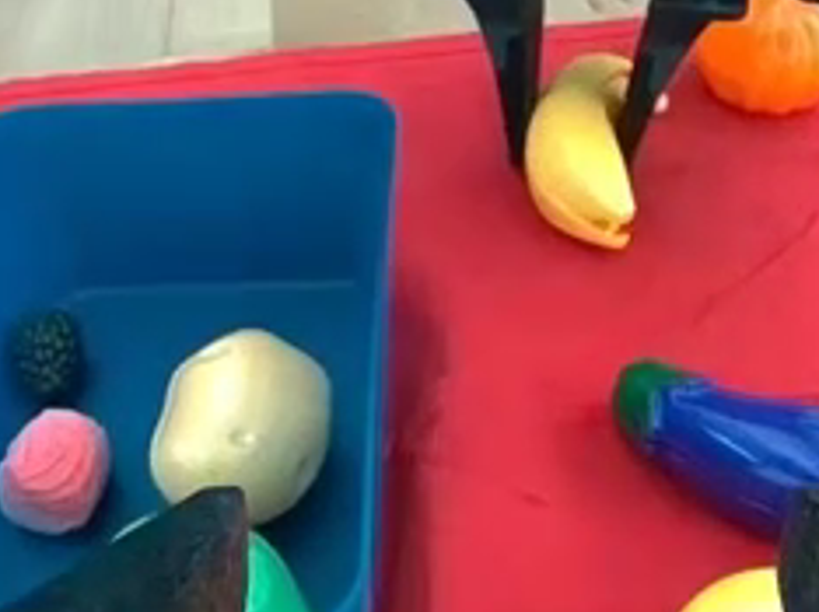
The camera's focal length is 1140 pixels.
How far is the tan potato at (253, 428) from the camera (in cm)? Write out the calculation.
Physical size ≈ 4.1 cm
Edges: (167, 401), (324, 450)
Size in pixels = √((324 − 167)² + (450 − 401)²) = 164 px
Distance from the camera = focal length × physical size ÷ size in pixels = 1140 × 4.1 ÷ 164 = 28.5 cm
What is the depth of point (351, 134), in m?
0.332
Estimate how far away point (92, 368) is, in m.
0.341
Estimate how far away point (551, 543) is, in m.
0.285
